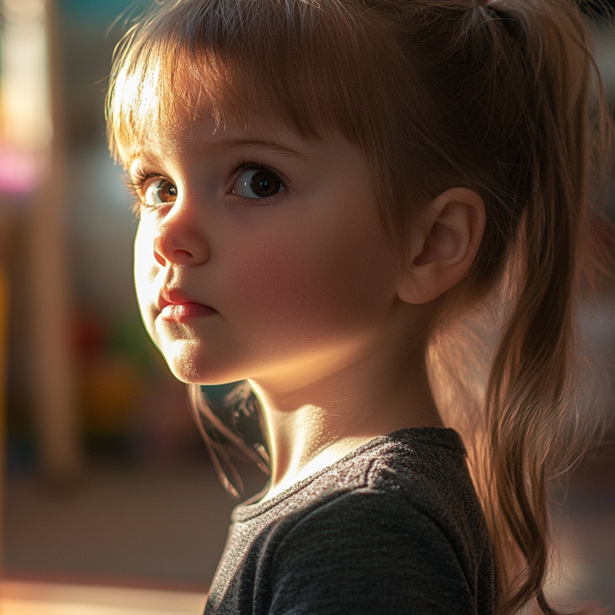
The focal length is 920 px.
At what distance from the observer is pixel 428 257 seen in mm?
531

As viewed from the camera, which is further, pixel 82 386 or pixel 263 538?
pixel 82 386

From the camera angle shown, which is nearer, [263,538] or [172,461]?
[263,538]

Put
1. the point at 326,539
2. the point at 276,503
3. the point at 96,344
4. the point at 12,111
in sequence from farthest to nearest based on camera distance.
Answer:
the point at 96,344, the point at 12,111, the point at 276,503, the point at 326,539

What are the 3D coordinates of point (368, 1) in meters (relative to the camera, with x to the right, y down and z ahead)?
(0.04, -0.18, 0.53)

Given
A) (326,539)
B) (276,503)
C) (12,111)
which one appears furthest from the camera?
(12,111)

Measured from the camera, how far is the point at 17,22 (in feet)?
6.09

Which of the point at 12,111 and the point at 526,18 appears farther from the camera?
the point at 12,111

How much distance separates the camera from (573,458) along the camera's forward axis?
616 millimetres

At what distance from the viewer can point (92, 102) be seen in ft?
7.49

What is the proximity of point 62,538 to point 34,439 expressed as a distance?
18.7 inches

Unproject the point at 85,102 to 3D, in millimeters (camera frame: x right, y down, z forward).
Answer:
(-551, -509, 2280)

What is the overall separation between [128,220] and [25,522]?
80 centimetres

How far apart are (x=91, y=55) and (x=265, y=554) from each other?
2045 mm

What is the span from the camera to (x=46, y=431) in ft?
6.14

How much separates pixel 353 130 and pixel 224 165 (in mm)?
73

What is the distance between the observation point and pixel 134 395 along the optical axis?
2118 mm

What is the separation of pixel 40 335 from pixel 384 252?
1.47 m

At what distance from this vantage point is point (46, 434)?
188 centimetres

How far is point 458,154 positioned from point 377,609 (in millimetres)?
257

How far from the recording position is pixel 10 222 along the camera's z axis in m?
1.82

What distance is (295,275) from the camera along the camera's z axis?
19.4 inches

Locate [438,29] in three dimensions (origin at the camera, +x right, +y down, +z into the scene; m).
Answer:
(0.08, -0.16, 0.53)
